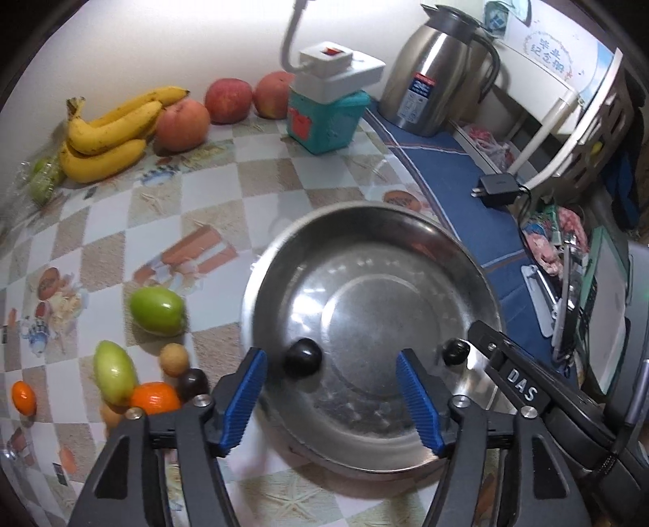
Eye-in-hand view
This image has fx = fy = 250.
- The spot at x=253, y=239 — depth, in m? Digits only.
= 0.218
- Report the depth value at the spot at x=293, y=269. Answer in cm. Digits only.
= 20.2
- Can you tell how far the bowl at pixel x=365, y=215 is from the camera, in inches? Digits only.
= 8.8
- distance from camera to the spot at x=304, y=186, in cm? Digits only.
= 25.6
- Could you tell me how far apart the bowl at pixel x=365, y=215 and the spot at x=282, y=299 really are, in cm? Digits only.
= 10.8
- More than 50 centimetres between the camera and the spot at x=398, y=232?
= No.
